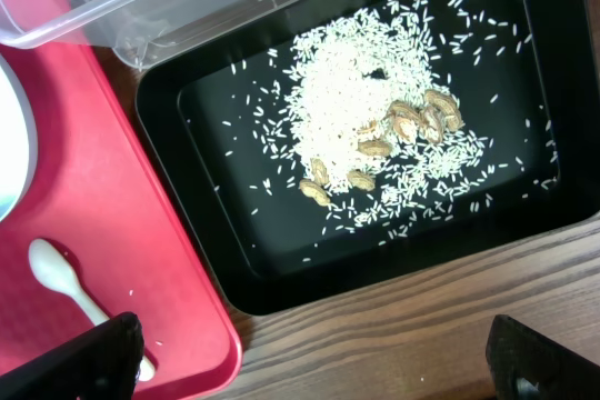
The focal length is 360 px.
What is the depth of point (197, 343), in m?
0.321
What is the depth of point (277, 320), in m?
0.311
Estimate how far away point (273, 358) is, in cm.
32.2
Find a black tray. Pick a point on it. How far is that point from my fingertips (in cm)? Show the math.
Where the fingertips would meet: at (313, 331), depth ≈ 9.5 cm
Black tray: at (540, 156), depth ≈ 25.6 cm
Ahead = object depth - fingertip depth = 25.6 - 9.5 = 16.1 cm
Right of the fingertips ≈ 16.2 cm
Down from the fingertips ≈ -6.5 cm
Total distance = √(ahead² + right² + down²) = √(16.1² + 16.2² + (-6.5)²) = 23.7 cm
